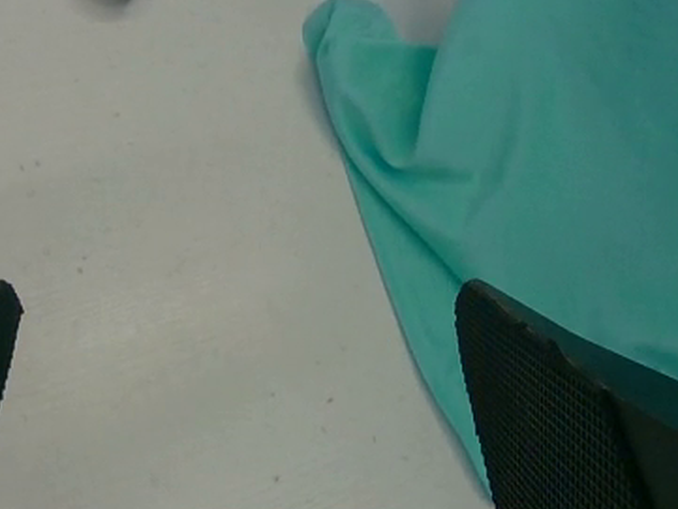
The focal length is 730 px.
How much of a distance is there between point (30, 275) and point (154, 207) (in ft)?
0.242

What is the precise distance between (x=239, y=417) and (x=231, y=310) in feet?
0.178

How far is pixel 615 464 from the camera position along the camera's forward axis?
90 mm

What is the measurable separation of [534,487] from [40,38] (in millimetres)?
357

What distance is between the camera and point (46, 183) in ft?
1.155

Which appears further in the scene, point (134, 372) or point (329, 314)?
point (329, 314)

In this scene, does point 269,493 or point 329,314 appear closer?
point 269,493

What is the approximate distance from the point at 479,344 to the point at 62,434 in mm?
244

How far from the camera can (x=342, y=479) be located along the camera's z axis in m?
0.382

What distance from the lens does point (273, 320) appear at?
39.1 centimetres

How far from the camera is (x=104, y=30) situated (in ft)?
1.303

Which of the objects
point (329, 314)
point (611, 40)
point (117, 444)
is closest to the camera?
point (117, 444)

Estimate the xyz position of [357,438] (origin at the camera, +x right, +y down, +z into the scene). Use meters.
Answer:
(0.009, 0.096, 0.394)

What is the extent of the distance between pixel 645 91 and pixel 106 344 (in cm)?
34.5

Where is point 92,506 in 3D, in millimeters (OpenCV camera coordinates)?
(-108, 110, 317)

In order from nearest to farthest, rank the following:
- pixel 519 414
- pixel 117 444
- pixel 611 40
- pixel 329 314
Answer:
pixel 519 414 → pixel 117 444 → pixel 329 314 → pixel 611 40

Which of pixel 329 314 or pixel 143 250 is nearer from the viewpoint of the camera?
pixel 143 250

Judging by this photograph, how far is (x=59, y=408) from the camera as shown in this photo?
323mm

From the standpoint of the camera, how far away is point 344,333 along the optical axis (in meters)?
0.411

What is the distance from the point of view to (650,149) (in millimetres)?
453

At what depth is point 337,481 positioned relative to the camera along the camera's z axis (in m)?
0.380

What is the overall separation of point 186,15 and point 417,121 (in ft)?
0.511

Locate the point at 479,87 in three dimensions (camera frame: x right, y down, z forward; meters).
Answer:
(0.085, -0.103, 0.453)
